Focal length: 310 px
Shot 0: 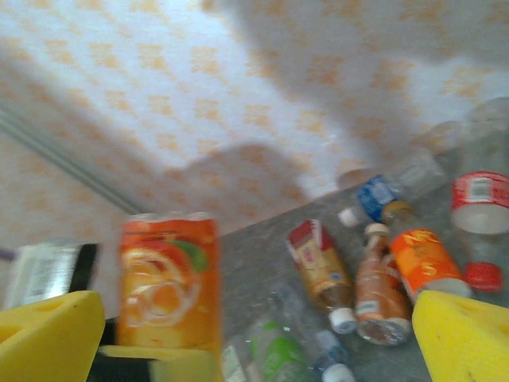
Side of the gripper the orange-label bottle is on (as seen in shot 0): right
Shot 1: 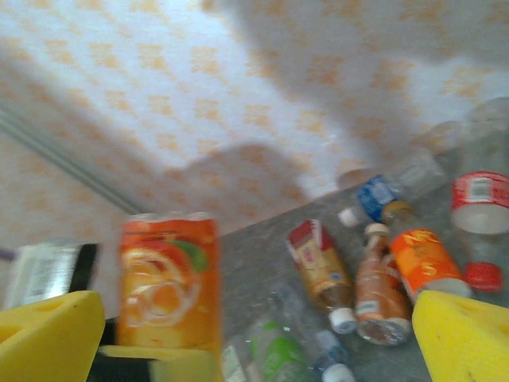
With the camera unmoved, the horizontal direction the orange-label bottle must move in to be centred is left.
